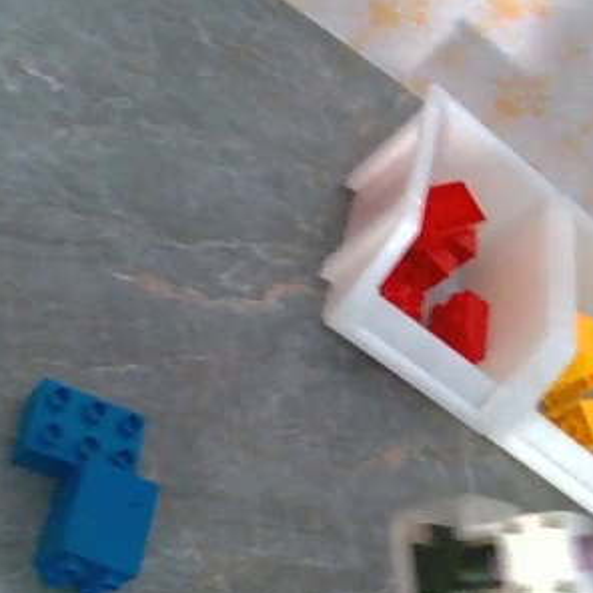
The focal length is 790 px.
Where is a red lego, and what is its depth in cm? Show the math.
Pixel: (461, 323)
Edges: (442, 304), (485, 337)
Size in the image = √((485 − 442)² + (337 − 304)²) = 54 px
True size ≈ 3.4 cm
Depth = focal length × true size ÷ size in the image = 790 × 3.4 ÷ 54 = 49.7 cm
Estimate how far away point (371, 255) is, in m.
0.425
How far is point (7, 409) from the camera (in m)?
0.324
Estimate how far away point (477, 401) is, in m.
0.445
